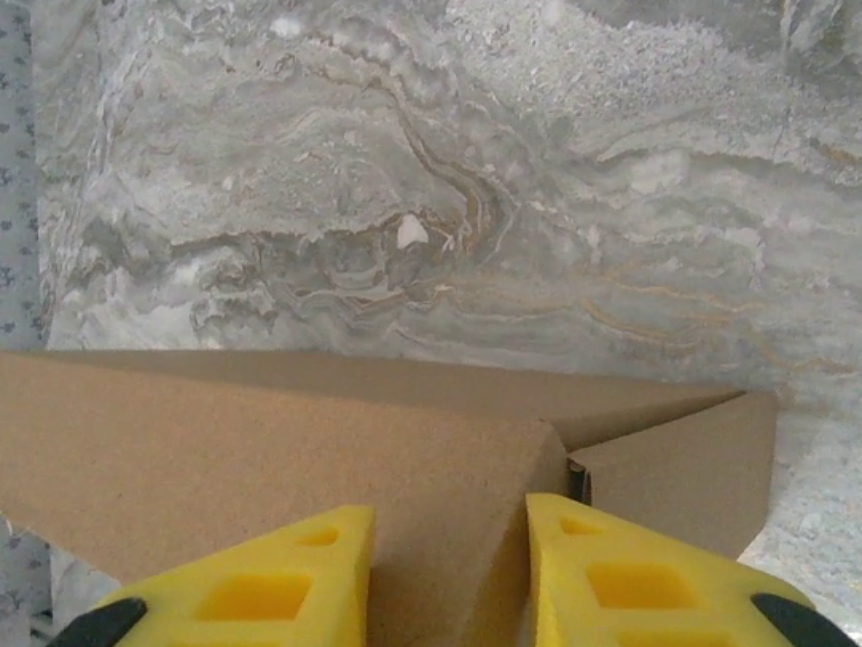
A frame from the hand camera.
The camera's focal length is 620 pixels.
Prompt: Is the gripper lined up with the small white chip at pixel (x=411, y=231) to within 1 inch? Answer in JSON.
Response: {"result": false}

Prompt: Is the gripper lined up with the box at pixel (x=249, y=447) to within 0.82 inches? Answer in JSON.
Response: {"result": false}

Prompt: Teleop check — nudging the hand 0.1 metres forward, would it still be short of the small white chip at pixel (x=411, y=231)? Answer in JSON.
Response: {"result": true}

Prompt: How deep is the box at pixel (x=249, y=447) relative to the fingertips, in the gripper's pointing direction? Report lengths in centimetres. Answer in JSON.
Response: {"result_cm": 3.3}

